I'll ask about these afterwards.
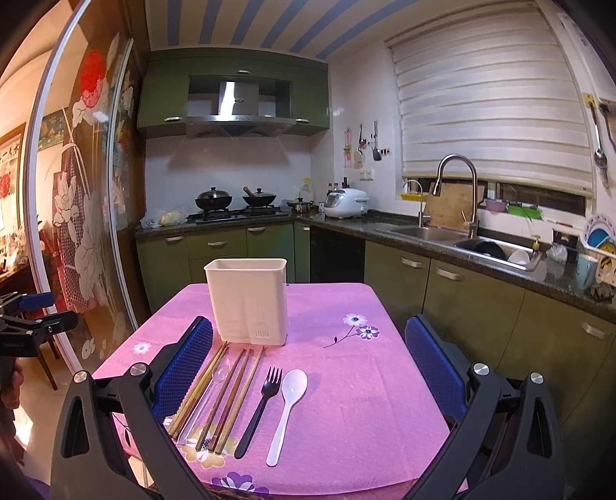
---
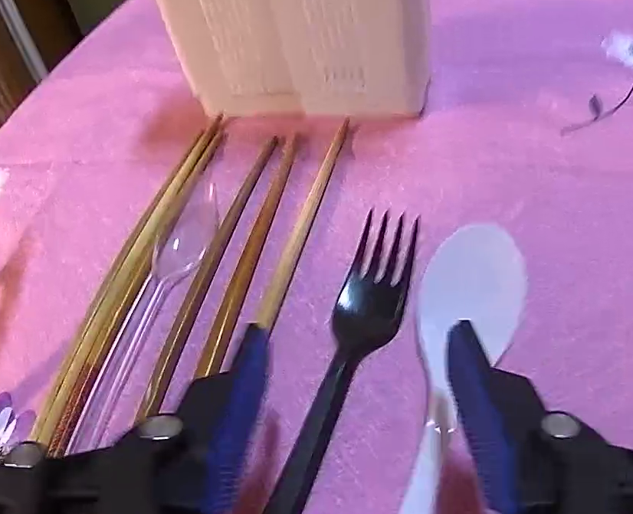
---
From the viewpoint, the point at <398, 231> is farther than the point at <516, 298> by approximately 3.3 centimetres.
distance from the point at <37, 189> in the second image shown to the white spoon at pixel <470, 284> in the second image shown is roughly 26.9 centimetres
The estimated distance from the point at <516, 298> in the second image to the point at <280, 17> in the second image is 16.4 centimetres.
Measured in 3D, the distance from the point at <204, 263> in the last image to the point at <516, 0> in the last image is 31.2 centimetres.
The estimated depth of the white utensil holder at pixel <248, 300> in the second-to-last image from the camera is 40.6 centimetres.
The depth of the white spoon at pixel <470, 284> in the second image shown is 16.3 centimetres.
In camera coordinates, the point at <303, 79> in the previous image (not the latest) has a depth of 183.2 centimetres.
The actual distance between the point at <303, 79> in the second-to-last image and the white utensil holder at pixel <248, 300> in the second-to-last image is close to 227.2 centimetres.
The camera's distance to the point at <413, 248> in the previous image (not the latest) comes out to 91.1 centimetres.
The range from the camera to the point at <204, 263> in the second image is 20.5 centimetres.
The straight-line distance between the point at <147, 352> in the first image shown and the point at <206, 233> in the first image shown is 139.9 centimetres.
